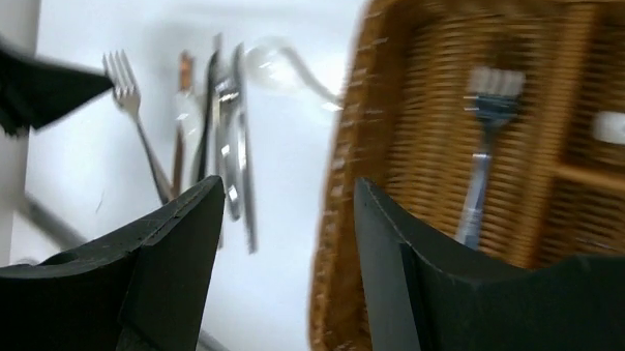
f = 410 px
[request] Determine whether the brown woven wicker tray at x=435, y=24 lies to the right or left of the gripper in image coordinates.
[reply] right
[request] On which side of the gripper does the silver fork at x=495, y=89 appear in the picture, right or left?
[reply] right
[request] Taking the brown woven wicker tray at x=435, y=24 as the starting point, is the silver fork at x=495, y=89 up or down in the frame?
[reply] down
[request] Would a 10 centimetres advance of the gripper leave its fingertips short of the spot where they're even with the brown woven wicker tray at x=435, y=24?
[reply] yes
